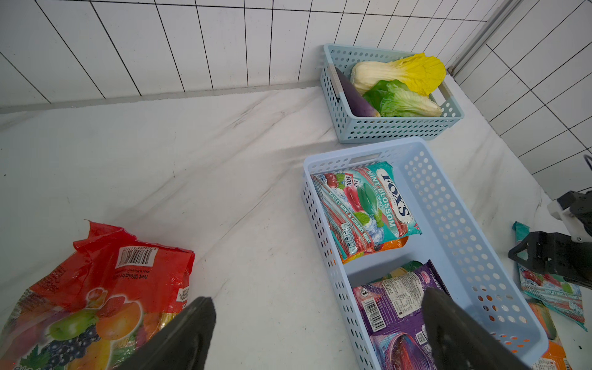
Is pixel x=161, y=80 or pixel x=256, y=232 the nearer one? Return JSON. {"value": "pixel x=256, y=232"}
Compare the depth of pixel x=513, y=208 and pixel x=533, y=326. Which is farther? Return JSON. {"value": "pixel x=513, y=208"}
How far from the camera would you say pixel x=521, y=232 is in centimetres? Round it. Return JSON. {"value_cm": 45}
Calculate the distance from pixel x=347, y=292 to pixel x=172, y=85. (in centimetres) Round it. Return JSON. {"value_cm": 46}
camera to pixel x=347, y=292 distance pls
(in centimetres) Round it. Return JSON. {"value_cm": 25}
